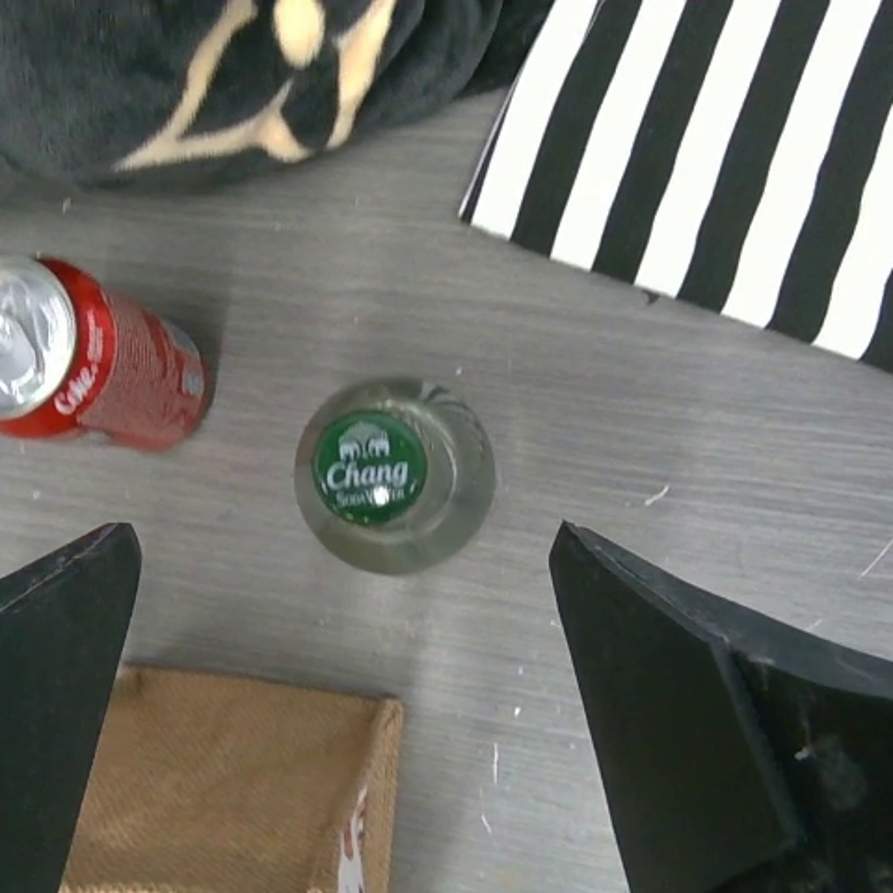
<question>Lateral offset direction of the canvas bag at pixel x=237, y=786 relative to the TCP: left or right?</question>
<answer>left</answer>
<question>How much lateral travel brings the tool tip in line with the red soda can?</question>
<answer>left 9.7 centimeters</answer>
<question>sideways offset the black-and-white striped cloth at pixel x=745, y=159 vs gripper</question>
<answer>right 16.9 centimeters</answer>
<question>Along the gripper's pointing direction, how far is the fingertip plane from the red soda can?</question>
<answer>about 9.7 centimeters</answer>
